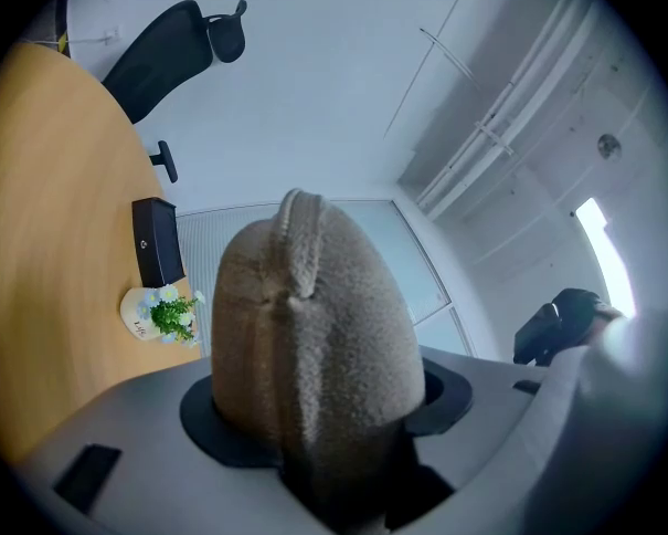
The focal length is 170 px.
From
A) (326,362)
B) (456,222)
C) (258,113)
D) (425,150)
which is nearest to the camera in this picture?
(326,362)

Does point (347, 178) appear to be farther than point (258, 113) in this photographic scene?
Yes

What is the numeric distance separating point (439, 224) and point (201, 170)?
2.258 meters

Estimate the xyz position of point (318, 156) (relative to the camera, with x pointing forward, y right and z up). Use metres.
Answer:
(1.148, -0.116, 0.863)

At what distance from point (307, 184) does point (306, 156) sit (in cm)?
23.9

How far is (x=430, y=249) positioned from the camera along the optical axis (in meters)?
1.415

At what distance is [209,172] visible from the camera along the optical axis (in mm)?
865

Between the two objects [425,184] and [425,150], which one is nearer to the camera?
[425,150]

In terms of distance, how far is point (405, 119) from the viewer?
1079mm

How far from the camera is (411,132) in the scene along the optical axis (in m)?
1.209

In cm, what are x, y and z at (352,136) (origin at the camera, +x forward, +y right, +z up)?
(109.8, 15.3, 102.1)

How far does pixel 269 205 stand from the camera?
1.103 meters

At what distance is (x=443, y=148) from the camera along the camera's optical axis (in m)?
1.487

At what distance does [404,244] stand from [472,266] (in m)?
0.981

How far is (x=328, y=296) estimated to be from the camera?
0.061 m

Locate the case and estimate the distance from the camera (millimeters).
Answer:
(308,348), 55 millimeters

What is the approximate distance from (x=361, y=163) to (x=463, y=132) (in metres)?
1.346

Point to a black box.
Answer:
[152,239]

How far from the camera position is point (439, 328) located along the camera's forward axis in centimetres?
107.5
